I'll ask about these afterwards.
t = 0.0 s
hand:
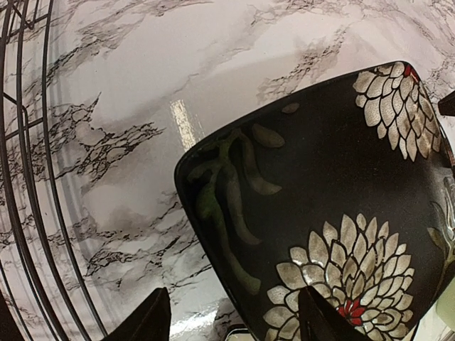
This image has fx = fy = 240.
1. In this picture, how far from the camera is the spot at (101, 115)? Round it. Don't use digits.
six inches
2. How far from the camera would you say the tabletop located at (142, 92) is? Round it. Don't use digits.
six inches
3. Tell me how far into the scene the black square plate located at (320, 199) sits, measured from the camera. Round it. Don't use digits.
five inches
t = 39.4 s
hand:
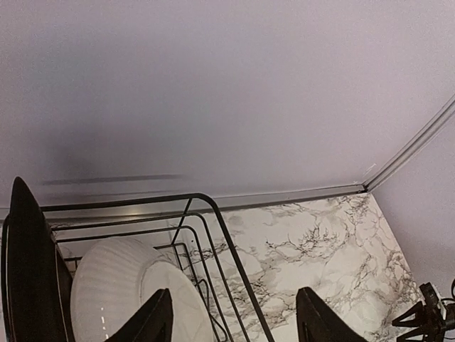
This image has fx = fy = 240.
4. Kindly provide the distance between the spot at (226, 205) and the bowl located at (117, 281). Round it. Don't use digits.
eleven inches
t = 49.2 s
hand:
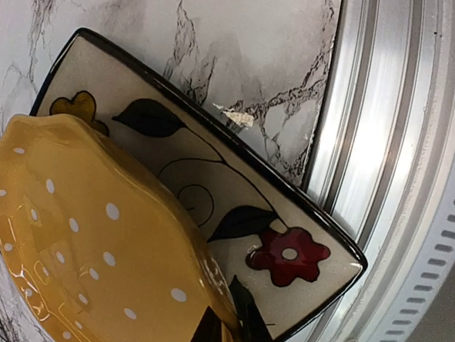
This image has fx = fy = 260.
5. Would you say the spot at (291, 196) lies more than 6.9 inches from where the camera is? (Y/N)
N
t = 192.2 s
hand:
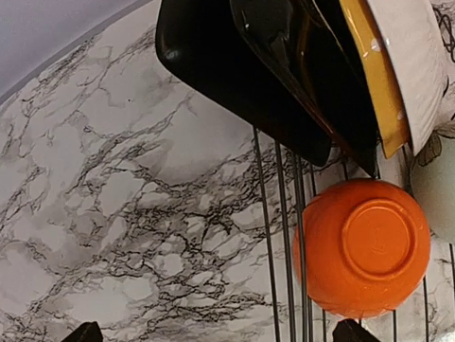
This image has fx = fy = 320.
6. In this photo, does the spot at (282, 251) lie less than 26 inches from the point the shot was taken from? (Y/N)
Y
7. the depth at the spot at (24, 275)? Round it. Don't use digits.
thirteen inches
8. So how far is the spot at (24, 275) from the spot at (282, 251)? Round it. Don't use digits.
twelve inches
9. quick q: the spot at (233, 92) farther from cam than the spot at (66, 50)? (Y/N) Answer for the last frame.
N
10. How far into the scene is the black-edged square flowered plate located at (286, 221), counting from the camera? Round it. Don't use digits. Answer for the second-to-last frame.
five inches
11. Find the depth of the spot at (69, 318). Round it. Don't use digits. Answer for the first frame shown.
six inches
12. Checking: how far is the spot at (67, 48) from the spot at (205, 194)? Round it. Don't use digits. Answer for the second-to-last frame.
five inches
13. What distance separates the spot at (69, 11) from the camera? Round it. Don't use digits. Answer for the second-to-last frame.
five inches
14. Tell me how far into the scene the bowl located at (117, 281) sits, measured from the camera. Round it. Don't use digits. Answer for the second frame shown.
seven inches
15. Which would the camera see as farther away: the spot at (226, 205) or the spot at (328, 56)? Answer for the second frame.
the spot at (226, 205)
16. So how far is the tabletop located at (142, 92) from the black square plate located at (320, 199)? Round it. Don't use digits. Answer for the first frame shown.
five inches
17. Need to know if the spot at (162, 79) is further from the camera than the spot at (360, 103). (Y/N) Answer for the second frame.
N
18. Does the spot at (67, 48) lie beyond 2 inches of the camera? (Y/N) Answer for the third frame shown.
Y
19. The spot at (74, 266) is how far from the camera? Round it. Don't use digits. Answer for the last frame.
twelve inches
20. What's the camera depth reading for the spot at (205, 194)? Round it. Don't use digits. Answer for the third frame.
five inches
